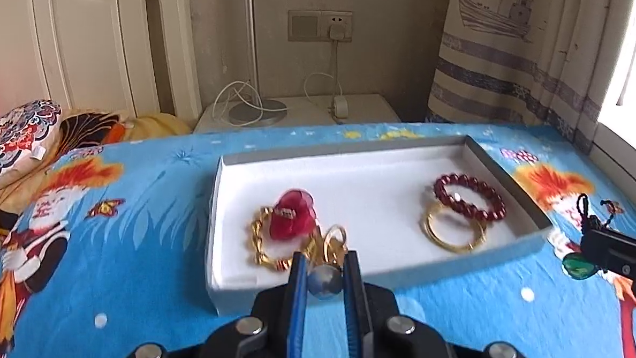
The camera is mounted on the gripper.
Which way the shallow white tray at (375, 188) moves to reach the white headboard at (63, 45), left or right in the image: left.
Taking the red ornament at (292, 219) as reference, the white headboard at (63, 45) appears on the left side in the photo.
The depth of the shallow white tray at (375, 188) relative to the white headboard at (63, 45), from the camera's perspective: closer.
Considering only the image's vertical axis, the way the shallow white tray at (375, 188) lies from the white headboard at (63, 45) is down.
Pushing the red ornament to the white headboard at (63, 45) moves it, in depth from the camera, farther
Toward the red ornament, the white headboard at (63, 45) must move in the image in this vertical direction: down.
